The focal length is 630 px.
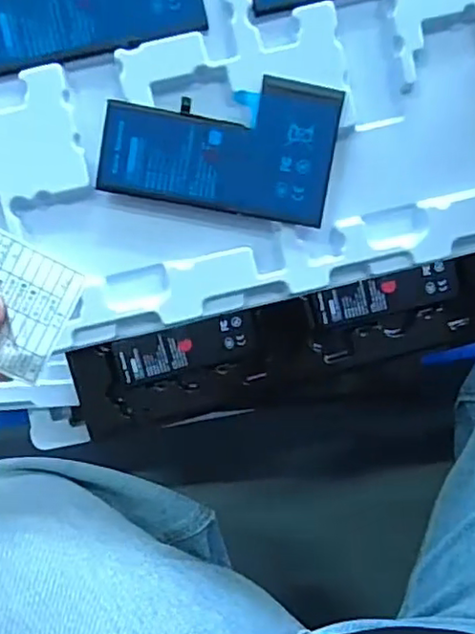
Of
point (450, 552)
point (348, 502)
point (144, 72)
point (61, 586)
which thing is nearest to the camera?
point (144, 72)

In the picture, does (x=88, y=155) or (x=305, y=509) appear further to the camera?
(x=305, y=509)

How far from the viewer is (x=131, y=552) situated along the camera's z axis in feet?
1.167

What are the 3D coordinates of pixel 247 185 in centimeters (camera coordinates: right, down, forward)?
(0.4, -6.0, 28.7)

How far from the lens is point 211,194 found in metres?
0.288

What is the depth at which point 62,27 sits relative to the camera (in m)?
0.282

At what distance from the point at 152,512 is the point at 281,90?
10.65 inches

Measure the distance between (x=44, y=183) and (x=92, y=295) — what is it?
0.054 meters

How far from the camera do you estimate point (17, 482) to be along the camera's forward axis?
1.186ft

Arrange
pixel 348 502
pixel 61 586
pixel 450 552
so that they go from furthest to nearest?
pixel 348 502 → pixel 450 552 → pixel 61 586

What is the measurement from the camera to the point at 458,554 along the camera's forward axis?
1.193 feet

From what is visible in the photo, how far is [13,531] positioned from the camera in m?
0.334

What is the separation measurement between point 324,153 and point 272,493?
16.40 inches

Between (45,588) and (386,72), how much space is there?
30.5cm

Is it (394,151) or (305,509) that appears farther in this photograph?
(305,509)

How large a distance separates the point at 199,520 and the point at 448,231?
253mm

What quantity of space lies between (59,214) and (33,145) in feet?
0.105

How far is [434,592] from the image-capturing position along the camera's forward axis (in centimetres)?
37.4

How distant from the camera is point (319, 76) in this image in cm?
28.8

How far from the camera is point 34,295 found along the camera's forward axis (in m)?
0.287

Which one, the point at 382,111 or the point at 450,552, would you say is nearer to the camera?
the point at 382,111

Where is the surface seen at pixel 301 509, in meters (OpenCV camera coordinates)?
(0.063, 0.189, 0.614)

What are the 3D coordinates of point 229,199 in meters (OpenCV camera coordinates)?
(-0.004, -0.054, 0.289)
